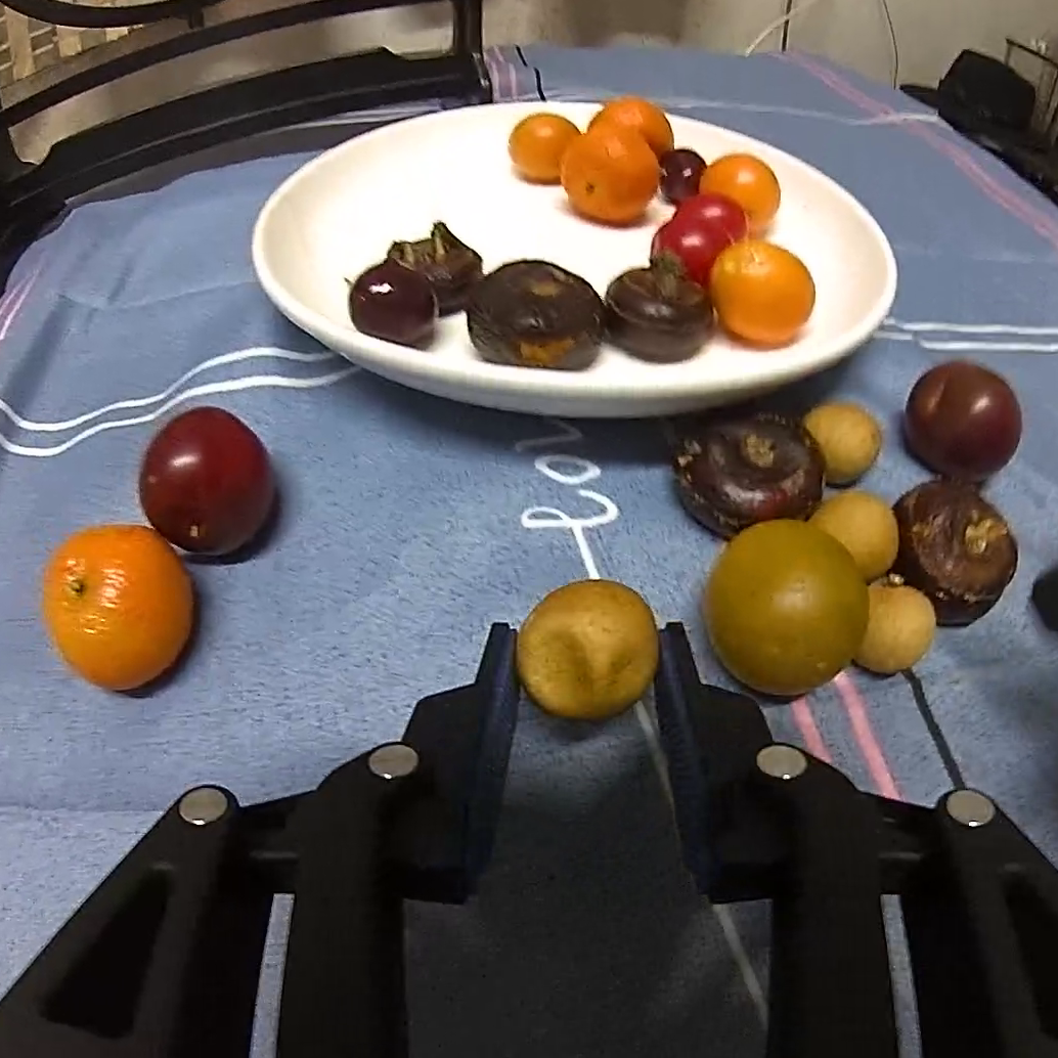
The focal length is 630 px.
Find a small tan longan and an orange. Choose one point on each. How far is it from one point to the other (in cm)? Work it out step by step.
Small tan longan: pixel (588, 651), depth: about 10.7 cm
Orange: pixel (118, 605), depth: about 11.4 cm
Difference across the image: about 10.8 cm
Depth difference = 11.4 - 10.7 = 0.7 cm
Distance = sqrt(difference across the image^2 + depth difference^2) = sqrt(10.8^2 + 0.7^2) = 10.8 cm
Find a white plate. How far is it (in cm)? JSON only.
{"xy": [348, 204], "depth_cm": 25.1}
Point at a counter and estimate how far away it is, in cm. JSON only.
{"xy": [337, 634], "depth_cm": 14.4}
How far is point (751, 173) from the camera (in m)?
0.245
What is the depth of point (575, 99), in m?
0.407
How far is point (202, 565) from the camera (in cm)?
15.3
